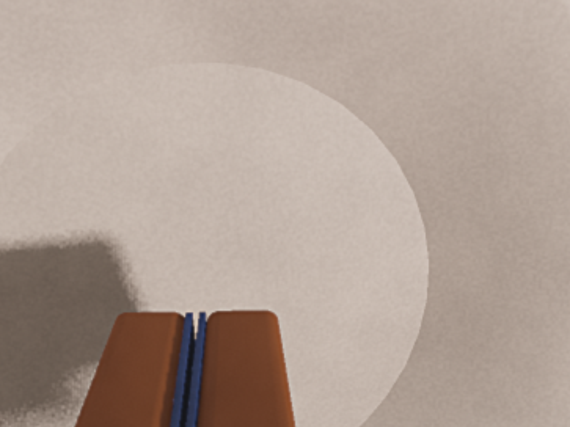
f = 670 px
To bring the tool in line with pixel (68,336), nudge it left.
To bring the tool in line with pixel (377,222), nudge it right.
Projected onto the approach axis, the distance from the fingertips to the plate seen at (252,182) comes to 3cm.
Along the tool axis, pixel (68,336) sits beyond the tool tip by 2cm.
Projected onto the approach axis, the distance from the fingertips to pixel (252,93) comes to 3cm.
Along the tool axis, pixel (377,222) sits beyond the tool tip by 3cm.
